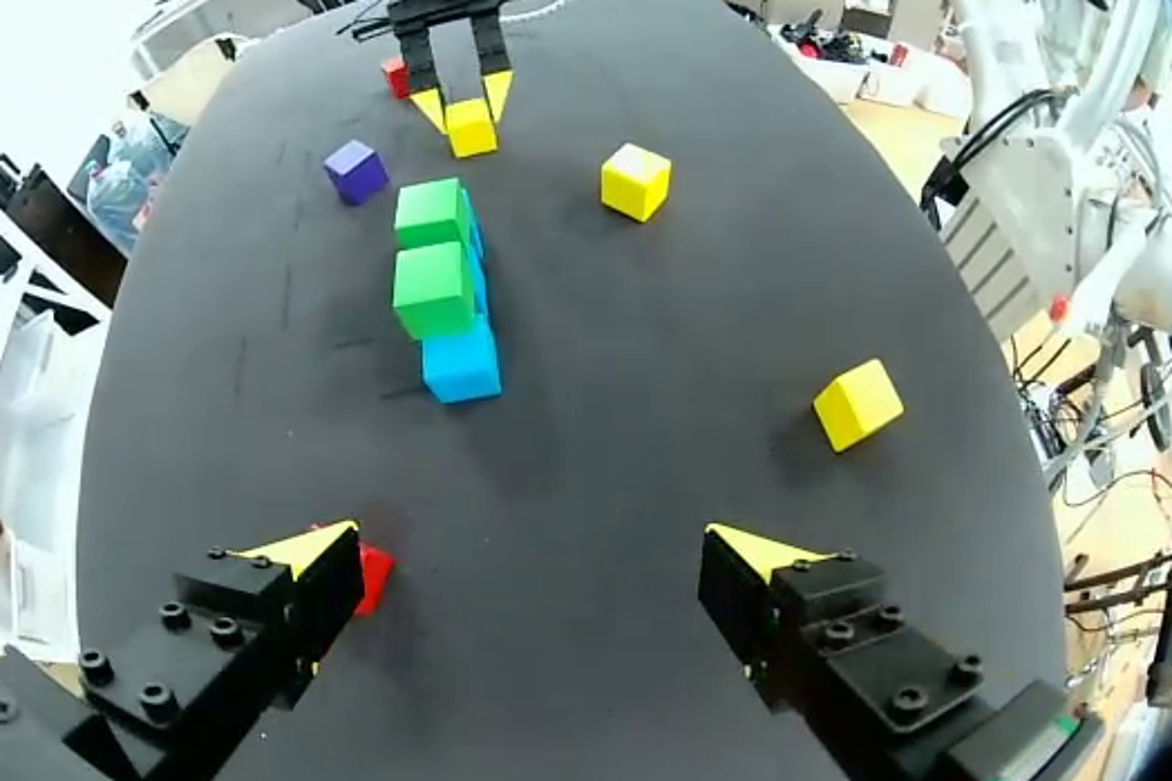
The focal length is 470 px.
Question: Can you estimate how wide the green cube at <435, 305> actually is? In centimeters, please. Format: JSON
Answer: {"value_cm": 3.3}

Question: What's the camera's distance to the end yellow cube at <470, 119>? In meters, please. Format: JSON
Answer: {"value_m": 0.288}

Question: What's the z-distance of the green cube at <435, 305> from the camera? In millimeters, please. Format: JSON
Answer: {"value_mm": 191}

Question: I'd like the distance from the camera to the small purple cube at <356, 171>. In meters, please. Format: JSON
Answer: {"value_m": 0.285}

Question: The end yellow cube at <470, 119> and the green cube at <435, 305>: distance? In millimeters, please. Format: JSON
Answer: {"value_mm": 170}

